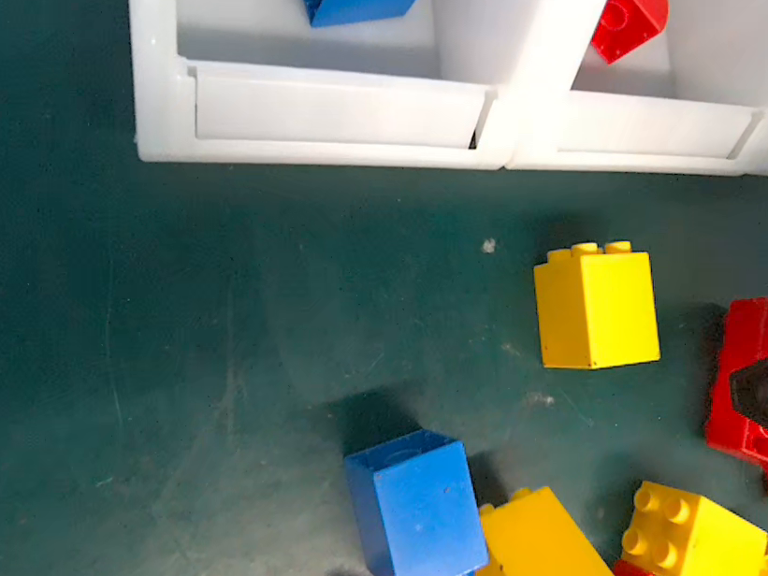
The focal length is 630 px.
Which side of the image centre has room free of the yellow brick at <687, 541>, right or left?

left

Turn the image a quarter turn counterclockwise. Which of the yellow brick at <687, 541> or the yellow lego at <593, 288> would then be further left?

the yellow lego

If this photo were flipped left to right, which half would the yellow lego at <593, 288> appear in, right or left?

left

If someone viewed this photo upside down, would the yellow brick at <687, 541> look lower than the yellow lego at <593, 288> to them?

no

